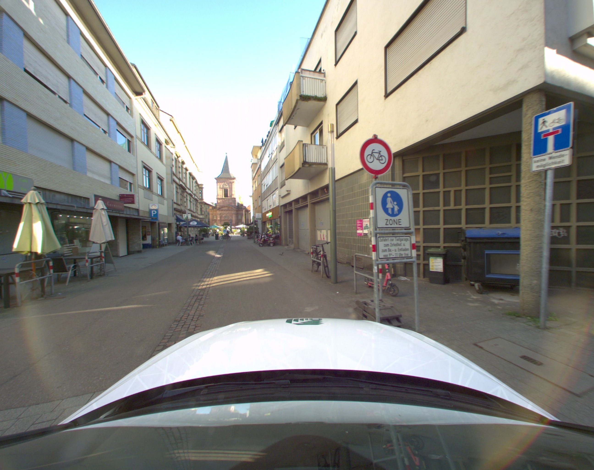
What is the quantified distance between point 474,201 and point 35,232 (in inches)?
435

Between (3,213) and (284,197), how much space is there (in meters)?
14.8

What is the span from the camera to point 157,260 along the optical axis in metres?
12.5

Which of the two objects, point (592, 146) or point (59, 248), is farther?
point (59, 248)

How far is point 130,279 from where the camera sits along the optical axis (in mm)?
7525

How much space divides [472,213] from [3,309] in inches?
435

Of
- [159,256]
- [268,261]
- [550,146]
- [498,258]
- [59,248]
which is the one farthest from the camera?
[159,256]

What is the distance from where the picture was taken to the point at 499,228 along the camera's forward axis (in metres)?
5.05

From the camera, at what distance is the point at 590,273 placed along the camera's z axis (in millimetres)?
4972

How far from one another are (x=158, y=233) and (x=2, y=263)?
1595 cm

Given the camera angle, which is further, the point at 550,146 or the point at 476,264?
the point at 476,264

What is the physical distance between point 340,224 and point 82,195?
12245 mm

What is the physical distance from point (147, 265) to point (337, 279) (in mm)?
9204

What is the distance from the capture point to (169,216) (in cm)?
2578

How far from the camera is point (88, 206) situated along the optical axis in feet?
36.6

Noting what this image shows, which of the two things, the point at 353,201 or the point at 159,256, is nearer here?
the point at 353,201

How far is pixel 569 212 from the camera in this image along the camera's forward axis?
16.6 feet

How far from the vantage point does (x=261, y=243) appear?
21014 millimetres

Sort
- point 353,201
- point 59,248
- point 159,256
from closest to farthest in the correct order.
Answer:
point 59,248, point 353,201, point 159,256

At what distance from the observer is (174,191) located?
2925cm

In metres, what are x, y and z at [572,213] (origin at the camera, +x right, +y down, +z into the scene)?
(6.16, -0.46, 5.05)

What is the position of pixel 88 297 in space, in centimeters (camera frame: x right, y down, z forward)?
(-521, 154, 545)

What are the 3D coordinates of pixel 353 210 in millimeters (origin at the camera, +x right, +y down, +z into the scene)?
(2051, -903, 8684)
